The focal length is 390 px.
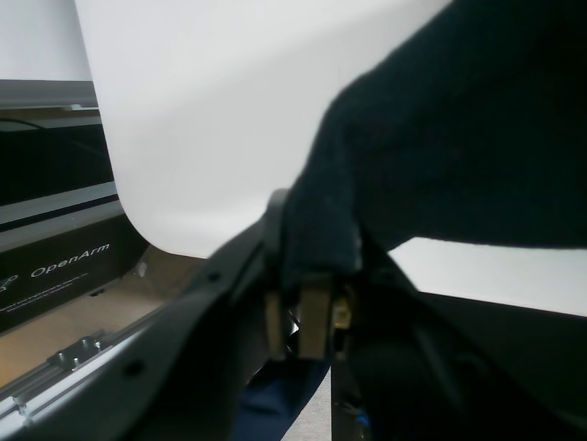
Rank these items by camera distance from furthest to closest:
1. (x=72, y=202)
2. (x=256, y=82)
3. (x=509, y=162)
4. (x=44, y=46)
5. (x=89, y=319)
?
(x=89, y=319) > (x=72, y=202) > (x=44, y=46) > (x=256, y=82) > (x=509, y=162)

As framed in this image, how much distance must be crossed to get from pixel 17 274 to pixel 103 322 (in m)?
0.734

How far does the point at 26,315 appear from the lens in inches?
41.74

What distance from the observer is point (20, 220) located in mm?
851

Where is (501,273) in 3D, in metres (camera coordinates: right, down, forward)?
(0.100, 0.026, 0.184)

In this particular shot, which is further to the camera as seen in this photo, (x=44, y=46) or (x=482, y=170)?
(x=44, y=46)

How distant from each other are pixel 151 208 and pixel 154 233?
19mm

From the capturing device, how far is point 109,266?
1.190 metres

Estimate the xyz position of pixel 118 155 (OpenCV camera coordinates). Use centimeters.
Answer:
(-12.3, -4.5, 28.1)

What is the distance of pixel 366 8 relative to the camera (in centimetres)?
18.3

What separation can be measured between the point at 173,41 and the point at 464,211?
0.188 m

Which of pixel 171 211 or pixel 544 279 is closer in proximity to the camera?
pixel 544 279

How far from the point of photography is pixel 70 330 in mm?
1614

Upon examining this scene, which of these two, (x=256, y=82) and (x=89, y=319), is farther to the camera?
(x=89, y=319)

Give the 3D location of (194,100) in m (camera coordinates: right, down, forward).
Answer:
(-0.059, -0.071, 0.239)

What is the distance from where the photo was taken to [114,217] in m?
1.013

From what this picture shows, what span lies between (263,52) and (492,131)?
12.4 cm

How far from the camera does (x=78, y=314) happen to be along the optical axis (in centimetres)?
159.4

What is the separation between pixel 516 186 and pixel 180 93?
19.1 centimetres

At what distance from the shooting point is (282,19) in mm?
203

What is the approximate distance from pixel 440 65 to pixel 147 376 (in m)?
0.140

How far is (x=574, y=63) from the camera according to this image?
141 millimetres

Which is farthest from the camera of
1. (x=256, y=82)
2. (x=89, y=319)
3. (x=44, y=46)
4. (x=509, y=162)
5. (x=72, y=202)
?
(x=89, y=319)
